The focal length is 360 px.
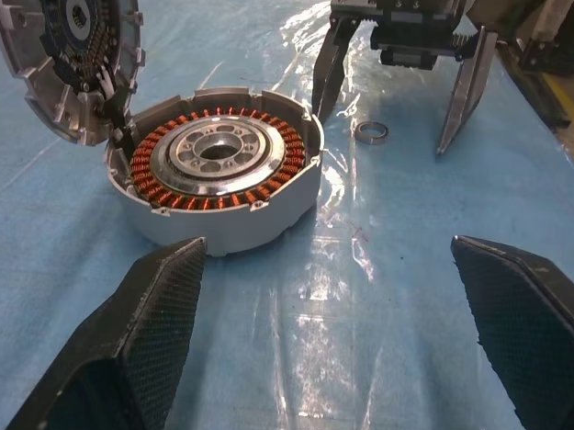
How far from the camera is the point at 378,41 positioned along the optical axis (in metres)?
0.23

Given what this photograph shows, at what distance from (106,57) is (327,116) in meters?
0.13

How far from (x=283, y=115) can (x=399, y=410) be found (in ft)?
0.45

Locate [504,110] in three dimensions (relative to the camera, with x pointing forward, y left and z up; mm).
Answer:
(229, -141, 68)

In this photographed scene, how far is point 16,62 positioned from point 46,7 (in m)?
0.02

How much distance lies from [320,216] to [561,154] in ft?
0.48

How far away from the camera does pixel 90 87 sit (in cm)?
13.8

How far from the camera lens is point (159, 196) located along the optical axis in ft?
0.46

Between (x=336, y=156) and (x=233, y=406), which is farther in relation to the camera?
(x=336, y=156)

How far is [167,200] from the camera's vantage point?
0.14 metres

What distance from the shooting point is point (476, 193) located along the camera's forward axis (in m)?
0.17

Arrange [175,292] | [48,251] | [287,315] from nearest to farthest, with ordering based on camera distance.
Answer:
[175,292]
[287,315]
[48,251]

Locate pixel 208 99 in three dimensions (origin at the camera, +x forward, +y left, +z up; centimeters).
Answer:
(18.3, 4.0, 5.9)

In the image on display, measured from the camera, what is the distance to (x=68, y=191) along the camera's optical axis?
0.572ft

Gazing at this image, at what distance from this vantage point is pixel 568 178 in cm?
18.3

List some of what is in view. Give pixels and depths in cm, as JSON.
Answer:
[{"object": "housing", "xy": [216, 173], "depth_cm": 14.5}]

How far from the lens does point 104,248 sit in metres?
0.15

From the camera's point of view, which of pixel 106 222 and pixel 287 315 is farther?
pixel 106 222
